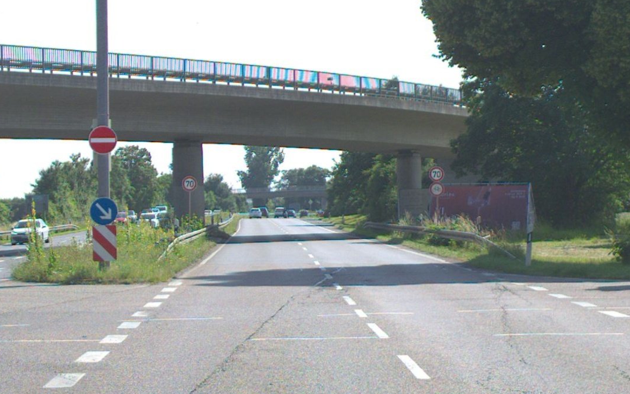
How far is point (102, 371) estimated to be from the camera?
1905 centimetres

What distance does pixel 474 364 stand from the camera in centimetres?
1987

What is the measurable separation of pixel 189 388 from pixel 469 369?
3.27 meters

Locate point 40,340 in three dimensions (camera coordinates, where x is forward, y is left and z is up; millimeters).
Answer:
(23548, 3214, -1669)

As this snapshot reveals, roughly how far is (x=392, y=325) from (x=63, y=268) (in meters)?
17.5

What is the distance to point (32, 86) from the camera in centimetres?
7938

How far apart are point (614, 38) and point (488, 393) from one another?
116ft

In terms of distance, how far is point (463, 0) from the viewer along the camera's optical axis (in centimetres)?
5265

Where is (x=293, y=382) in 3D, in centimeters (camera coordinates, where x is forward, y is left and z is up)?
(1782, 19, -163)

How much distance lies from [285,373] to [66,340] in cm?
544

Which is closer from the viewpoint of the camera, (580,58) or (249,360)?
(249,360)

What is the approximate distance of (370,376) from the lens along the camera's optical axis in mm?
18558

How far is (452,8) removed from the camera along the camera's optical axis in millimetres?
53086

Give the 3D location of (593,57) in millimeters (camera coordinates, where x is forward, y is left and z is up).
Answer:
(53767, -7396, 3670)

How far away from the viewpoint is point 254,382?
58.5ft

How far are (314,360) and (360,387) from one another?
328 centimetres

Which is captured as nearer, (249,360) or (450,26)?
(249,360)

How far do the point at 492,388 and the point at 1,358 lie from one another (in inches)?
231

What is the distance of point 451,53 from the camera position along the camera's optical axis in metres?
56.3

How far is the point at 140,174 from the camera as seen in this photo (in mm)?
42533
